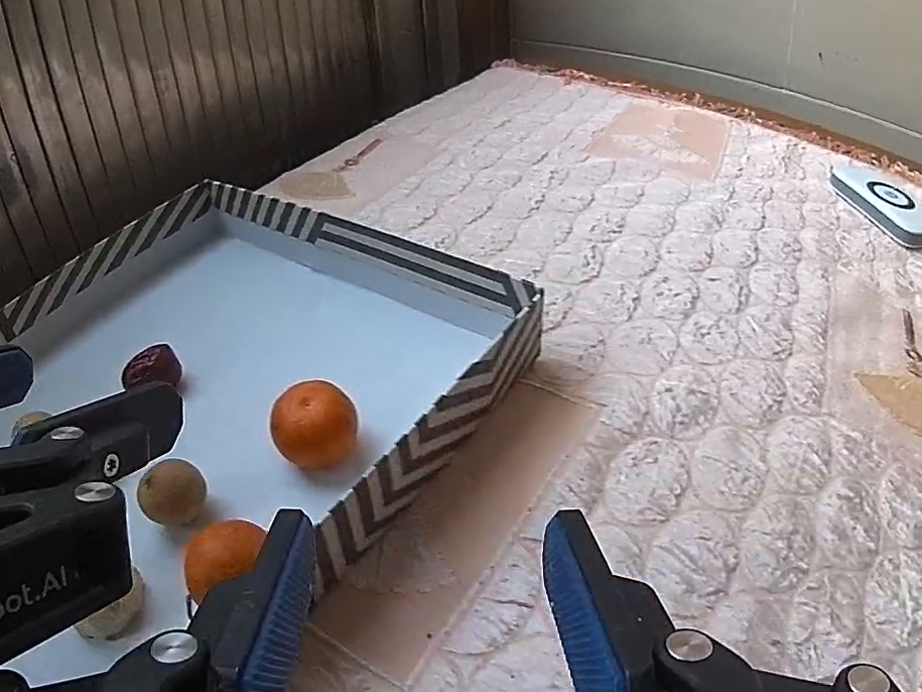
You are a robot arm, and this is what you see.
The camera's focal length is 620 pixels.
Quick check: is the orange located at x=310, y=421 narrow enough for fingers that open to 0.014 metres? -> no
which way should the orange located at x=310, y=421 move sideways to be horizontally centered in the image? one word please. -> right
